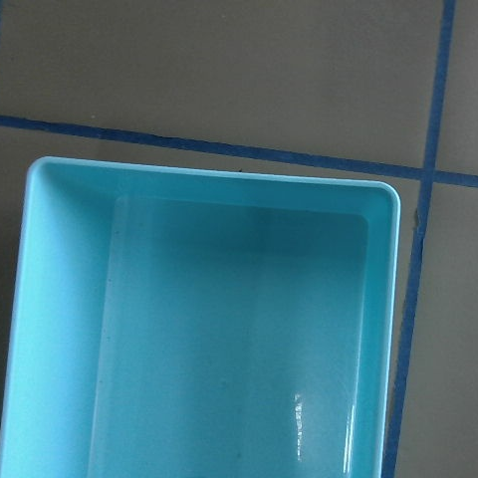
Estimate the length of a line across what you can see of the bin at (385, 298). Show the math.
True span ≈ 24.9 cm
Edge pixels: (13, 316), (390, 344)
Apparent span = sqrt((390 - 13)^2 + (344 - 316)^2) = 378 px
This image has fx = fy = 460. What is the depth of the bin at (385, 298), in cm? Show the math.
Depth = focal length * true span / apparent span = 460 * 24.9 / 378 = 30.3 cm
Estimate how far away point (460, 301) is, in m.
0.386
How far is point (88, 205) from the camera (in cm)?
37.5
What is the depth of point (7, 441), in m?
0.299
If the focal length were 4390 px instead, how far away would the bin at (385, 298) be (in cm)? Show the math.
Depth = focal length * true span / apparent span = 4390 * 24.9 / 378 = 289.2 cm
